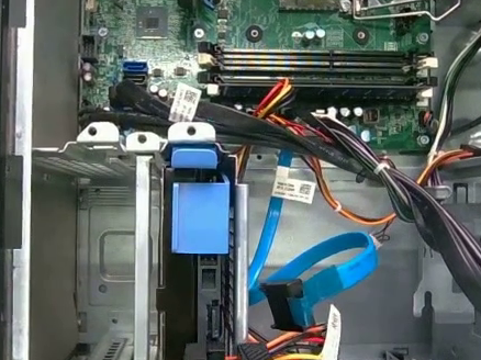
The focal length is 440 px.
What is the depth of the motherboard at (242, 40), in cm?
30.3
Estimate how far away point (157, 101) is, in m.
0.235
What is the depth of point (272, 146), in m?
0.243
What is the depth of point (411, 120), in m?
0.303
